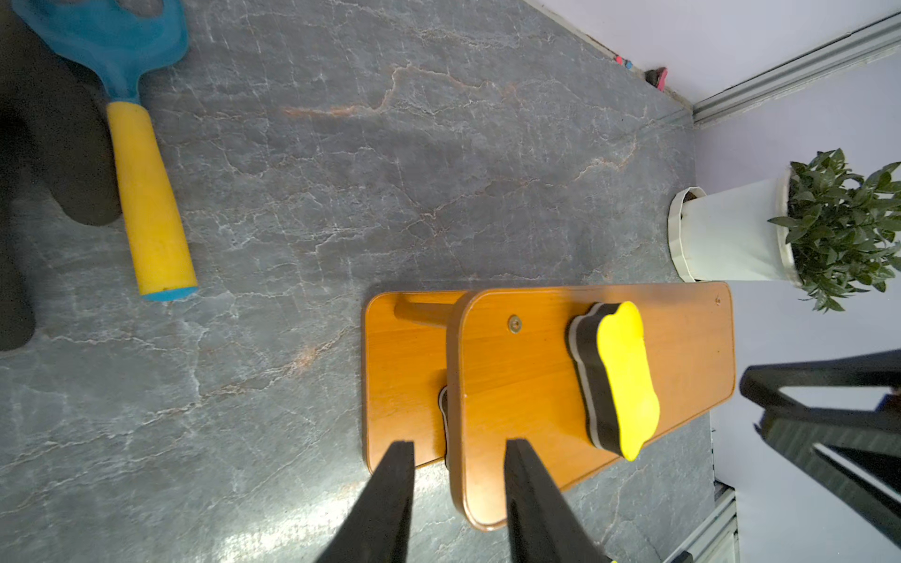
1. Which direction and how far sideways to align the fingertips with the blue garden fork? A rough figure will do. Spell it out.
left: seventeen centimetres
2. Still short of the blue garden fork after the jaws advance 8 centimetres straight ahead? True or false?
true
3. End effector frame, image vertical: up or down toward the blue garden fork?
up
